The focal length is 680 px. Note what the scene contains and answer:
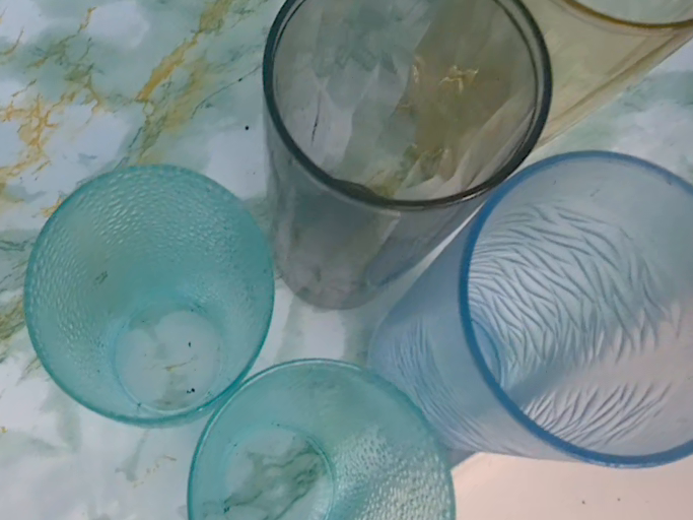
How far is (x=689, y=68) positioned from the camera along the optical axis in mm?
414

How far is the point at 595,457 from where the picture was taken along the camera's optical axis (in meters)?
0.197

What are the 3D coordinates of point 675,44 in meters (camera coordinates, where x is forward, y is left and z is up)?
(0.248, -0.096, 0.061)

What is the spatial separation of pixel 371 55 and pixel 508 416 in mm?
123

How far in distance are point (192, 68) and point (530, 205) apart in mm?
197

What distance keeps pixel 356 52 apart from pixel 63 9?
193mm

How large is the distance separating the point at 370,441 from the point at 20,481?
0.174 meters

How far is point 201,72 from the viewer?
35.6 centimetres

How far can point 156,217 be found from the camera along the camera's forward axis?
0.708ft

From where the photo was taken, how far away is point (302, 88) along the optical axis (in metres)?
0.232

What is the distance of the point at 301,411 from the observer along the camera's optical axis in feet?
0.688

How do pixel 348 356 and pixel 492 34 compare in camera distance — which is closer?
pixel 492 34

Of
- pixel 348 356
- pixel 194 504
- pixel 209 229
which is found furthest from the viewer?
pixel 348 356

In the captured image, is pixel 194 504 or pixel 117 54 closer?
pixel 194 504

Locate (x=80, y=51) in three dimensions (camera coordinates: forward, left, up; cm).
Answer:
(34.4, 14.0, 10.4)

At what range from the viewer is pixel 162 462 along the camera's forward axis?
0.301m

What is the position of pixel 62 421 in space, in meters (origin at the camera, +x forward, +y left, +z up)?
(0.295, 0.132, -0.070)

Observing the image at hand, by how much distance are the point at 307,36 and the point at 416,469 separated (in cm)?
13.0

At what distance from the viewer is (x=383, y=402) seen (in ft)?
0.708

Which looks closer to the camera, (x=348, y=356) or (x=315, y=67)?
(x=315, y=67)

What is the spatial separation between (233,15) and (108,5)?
2.66 inches

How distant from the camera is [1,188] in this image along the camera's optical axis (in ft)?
1.036

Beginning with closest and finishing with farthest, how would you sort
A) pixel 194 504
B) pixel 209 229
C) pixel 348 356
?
pixel 194 504, pixel 209 229, pixel 348 356
